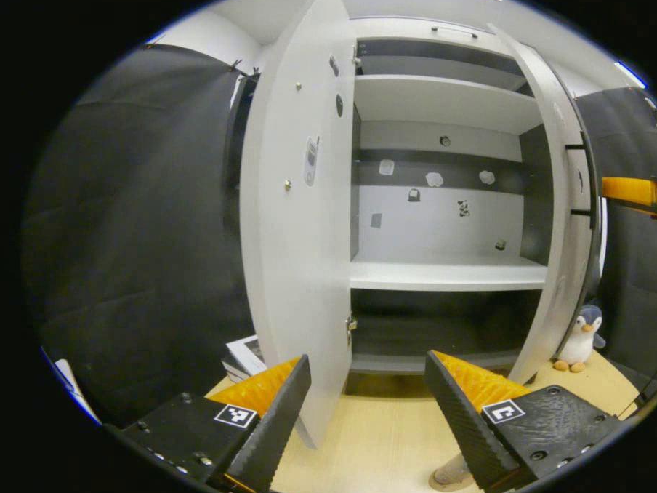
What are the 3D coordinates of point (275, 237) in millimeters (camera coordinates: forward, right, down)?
(131, -30, -6)

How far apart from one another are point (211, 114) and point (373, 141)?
2.533 ft

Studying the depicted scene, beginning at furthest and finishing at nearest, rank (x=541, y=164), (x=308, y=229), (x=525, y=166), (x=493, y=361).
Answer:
1. (x=525, y=166)
2. (x=541, y=164)
3. (x=493, y=361)
4. (x=308, y=229)

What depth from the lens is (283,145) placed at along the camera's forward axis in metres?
0.13

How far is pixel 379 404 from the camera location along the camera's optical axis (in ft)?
1.23

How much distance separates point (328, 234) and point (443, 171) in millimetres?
481

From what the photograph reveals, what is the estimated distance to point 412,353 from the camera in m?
0.40

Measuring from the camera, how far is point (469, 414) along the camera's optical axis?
5.5 cm

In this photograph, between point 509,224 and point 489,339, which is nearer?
point 489,339

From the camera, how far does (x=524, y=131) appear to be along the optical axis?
1.342ft

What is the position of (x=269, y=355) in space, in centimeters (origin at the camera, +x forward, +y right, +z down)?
(13.0, -4.0, 7.7)

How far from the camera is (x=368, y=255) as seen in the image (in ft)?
1.89

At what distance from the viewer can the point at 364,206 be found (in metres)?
0.61

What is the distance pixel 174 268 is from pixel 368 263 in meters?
0.71

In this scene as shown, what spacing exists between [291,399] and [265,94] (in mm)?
184

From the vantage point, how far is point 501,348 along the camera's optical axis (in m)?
0.34

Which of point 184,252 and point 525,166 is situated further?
point 184,252

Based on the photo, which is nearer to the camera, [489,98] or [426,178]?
[489,98]

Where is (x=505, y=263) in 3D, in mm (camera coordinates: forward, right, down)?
(430, 412, 42)

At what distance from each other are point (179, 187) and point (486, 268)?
1004mm

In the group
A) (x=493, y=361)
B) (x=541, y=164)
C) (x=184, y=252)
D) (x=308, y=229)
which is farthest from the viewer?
(x=184, y=252)

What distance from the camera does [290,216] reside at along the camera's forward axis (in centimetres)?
14.8

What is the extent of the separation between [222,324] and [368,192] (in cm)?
86.8
